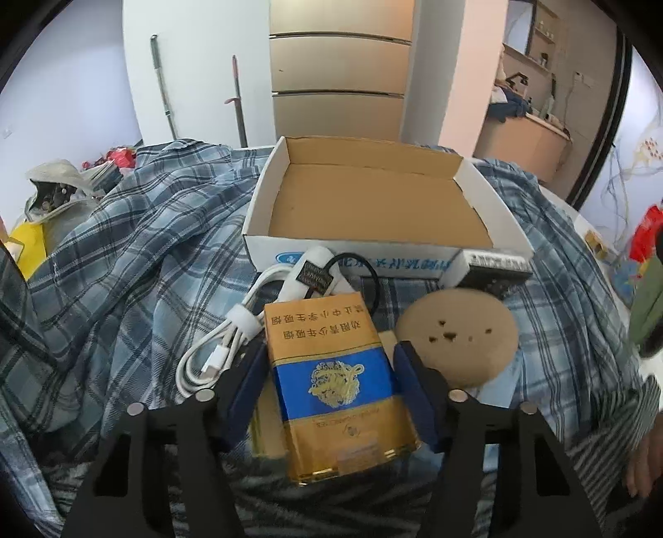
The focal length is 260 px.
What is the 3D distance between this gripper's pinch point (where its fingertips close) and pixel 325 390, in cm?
3.3

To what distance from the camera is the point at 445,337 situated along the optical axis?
138mm

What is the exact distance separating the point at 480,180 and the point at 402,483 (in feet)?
1.02

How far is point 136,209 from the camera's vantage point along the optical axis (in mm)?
213

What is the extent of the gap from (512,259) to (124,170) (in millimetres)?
2995

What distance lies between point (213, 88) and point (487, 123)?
1539mm

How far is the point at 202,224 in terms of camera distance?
0.22 metres

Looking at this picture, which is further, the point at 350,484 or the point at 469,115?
the point at 469,115

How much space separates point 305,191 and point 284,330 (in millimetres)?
193

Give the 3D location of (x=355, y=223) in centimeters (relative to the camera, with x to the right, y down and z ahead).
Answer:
(2.3, -5.3, 23.7)

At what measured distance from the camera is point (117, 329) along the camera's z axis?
0.14m

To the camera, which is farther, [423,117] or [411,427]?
[423,117]

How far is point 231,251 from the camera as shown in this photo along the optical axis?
0.21 meters

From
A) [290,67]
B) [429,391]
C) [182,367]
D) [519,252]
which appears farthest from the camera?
[290,67]

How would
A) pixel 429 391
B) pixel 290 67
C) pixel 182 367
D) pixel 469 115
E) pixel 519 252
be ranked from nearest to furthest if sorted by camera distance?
pixel 429 391 < pixel 182 367 < pixel 519 252 < pixel 290 67 < pixel 469 115

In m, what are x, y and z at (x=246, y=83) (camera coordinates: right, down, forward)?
(-0.473, -1.097, 1.055)

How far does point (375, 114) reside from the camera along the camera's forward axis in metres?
0.87

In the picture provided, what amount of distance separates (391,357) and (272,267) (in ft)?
0.34

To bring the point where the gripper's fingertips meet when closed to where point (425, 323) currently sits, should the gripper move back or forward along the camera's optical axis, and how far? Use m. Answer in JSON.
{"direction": "forward", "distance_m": 0.020}

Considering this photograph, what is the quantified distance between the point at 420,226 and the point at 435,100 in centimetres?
121.1

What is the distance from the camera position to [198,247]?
212 mm

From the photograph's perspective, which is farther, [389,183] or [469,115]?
[469,115]

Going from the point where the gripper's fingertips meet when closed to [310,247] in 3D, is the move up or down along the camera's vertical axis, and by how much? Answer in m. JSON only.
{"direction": "up", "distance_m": 0.056}

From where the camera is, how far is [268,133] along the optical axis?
4.392ft

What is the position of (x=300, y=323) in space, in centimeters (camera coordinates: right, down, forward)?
(-1.4, 2.1, 11.7)

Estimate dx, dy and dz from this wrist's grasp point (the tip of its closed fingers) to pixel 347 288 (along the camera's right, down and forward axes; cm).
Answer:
(1.1, -2.9, 3.9)

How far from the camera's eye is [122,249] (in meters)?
0.19
